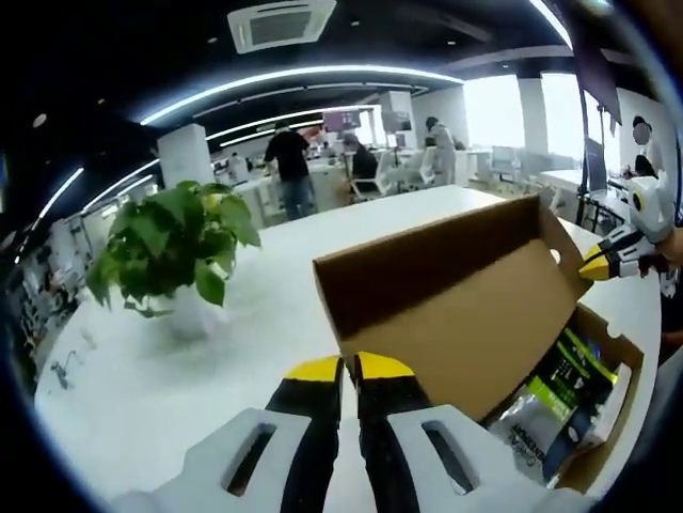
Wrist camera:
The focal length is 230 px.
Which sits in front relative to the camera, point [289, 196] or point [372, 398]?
point [372, 398]
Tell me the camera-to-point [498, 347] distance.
14.8cm
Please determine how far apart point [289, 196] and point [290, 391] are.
278.3cm
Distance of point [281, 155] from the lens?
239.2cm
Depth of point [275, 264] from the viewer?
59.9cm
